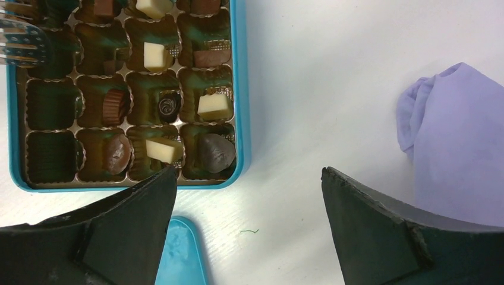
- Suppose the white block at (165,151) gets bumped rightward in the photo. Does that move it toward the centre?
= yes
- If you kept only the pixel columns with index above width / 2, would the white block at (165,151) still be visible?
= no
